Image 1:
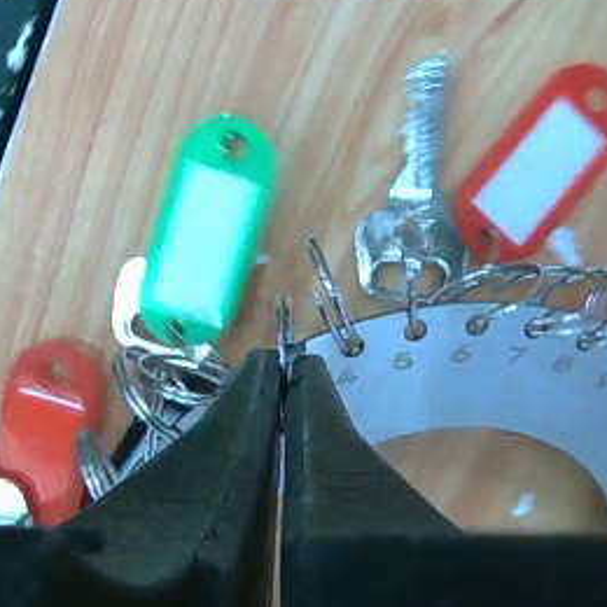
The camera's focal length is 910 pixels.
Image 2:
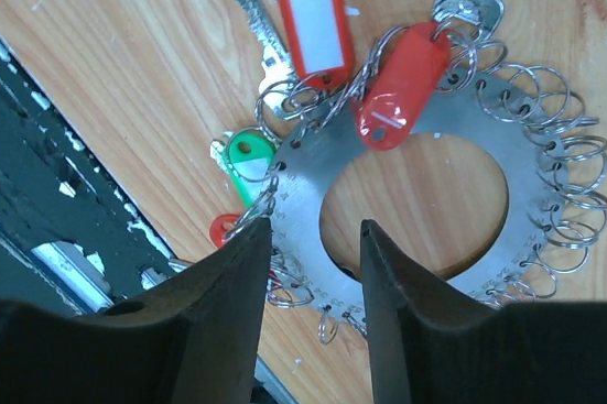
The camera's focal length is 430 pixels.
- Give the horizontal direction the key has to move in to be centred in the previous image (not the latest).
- left
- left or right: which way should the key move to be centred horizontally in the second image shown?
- left
